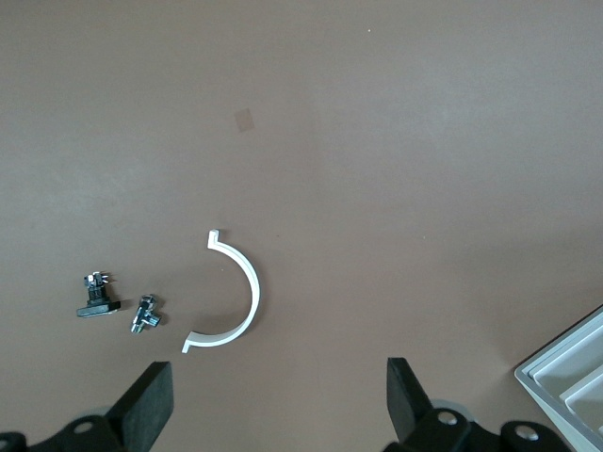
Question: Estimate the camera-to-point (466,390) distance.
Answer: 56.8 centimetres or so.

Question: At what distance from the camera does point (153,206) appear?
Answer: Point (153,206) sits about 54.6 centimetres away.

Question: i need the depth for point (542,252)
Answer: That's 53.8 centimetres.

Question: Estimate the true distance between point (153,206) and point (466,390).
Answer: Best guess: 56.1 centimetres.

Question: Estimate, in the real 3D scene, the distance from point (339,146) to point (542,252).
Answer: Around 34.0 centimetres.

